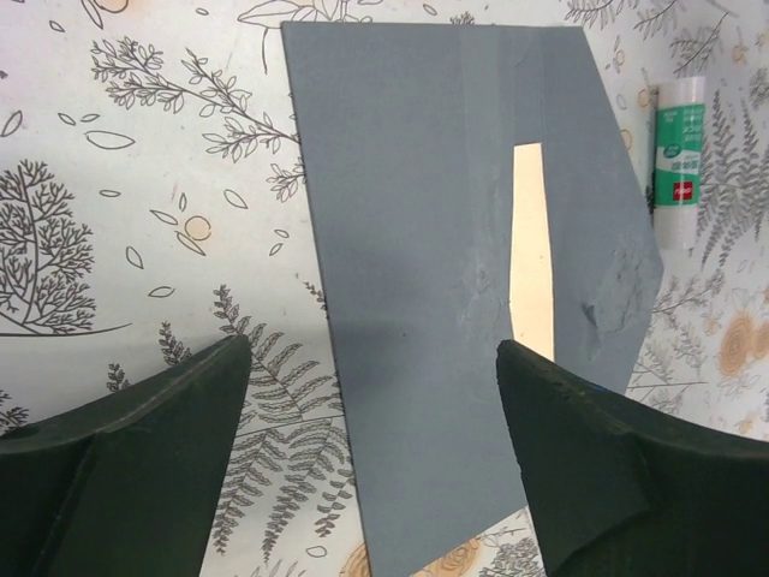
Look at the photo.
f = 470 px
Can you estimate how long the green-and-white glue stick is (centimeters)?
8.0
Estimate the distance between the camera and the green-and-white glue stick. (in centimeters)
22.2
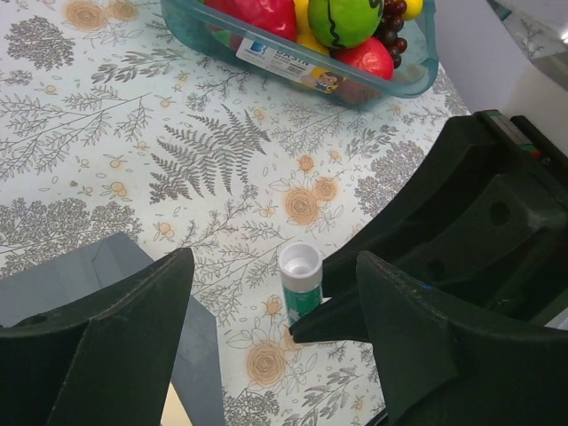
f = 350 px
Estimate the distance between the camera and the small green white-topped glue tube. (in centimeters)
15.4
